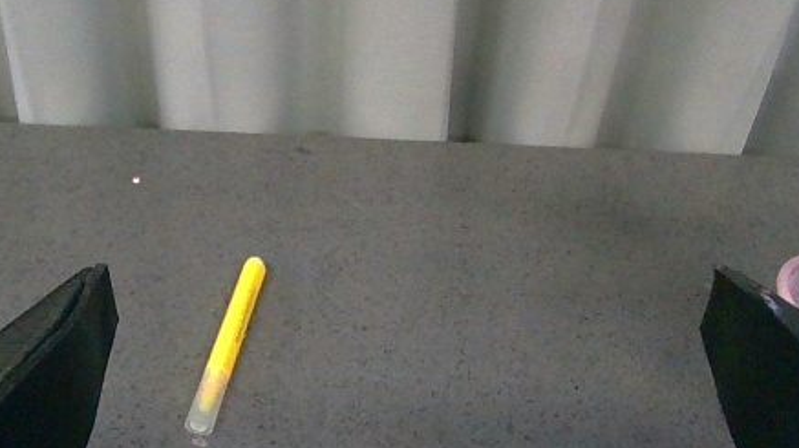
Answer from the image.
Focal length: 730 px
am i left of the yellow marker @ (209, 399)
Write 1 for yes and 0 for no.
0
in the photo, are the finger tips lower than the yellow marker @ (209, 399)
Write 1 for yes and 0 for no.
0
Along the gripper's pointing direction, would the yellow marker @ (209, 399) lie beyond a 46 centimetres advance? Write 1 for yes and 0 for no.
0
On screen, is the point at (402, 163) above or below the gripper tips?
above
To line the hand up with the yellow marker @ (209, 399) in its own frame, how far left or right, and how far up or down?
7.9 centimetres to the left, 25.6 centimetres down
